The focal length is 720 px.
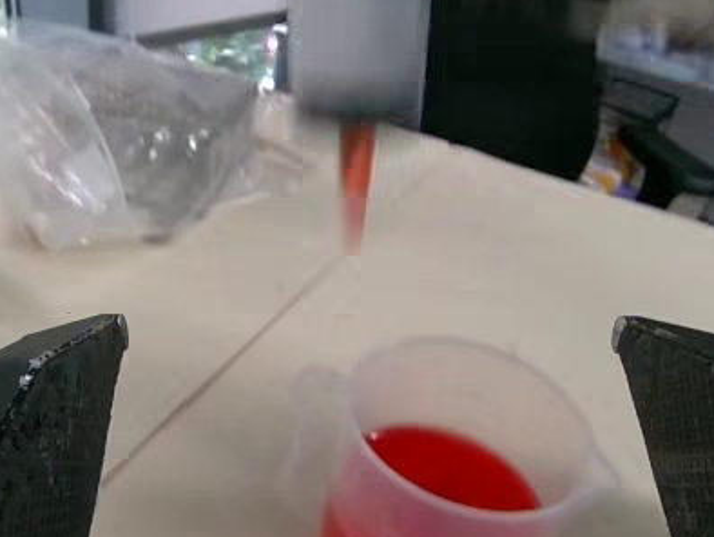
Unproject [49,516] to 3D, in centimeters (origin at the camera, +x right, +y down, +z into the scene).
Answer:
(-3.2, 2.6, 7.1)

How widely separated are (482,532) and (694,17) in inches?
6.97

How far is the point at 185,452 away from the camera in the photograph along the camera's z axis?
326 mm

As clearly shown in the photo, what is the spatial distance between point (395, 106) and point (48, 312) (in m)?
0.28

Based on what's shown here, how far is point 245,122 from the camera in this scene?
1.773ft

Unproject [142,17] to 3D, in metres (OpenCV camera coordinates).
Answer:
(-0.276, -0.323, 0.907)

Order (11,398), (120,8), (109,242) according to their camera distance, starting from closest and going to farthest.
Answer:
(11,398)
(109,242)
(120,8)

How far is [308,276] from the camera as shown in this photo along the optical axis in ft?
1.56

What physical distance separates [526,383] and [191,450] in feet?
0.51

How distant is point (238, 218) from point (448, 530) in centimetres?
34.7

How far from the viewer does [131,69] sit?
1.654 feet

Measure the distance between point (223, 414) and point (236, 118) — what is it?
25.5cm

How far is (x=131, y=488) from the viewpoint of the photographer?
30.0 cm

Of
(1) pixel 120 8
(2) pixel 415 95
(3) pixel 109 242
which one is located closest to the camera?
(2) pixel 415 95

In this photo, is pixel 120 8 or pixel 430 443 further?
pixel 120 8

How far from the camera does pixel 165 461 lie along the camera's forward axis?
319 mm

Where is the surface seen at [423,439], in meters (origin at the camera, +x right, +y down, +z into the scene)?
(0.026, 0.067, 0.280)

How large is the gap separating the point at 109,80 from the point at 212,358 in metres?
0.22

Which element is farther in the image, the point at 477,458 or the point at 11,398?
the point at 477,458

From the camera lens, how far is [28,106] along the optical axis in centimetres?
41.0

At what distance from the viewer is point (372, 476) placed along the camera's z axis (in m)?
0.23

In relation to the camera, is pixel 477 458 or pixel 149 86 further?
pixel 149 86

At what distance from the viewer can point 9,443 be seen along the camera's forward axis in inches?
2.47
